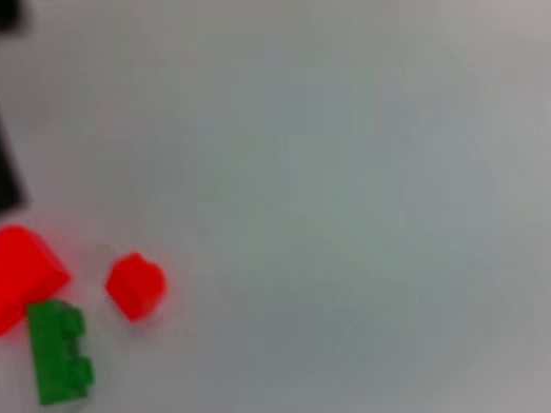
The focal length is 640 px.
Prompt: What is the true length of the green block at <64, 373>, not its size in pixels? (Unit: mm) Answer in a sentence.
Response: The maximum extent of the green block at <64, 373> is roughly 31mm.

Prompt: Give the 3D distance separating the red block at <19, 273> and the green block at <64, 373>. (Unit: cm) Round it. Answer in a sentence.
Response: The vector from the red block at <19, 273> to the green block at <64, 373> has a length of 3cm.

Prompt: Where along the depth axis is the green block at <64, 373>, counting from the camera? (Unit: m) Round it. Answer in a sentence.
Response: From the lens, the green block at <64, 373> is about 0.20m away.

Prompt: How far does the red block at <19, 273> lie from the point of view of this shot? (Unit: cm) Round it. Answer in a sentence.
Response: The red block at <19, 273> lies at roughly 20cm from the camera.

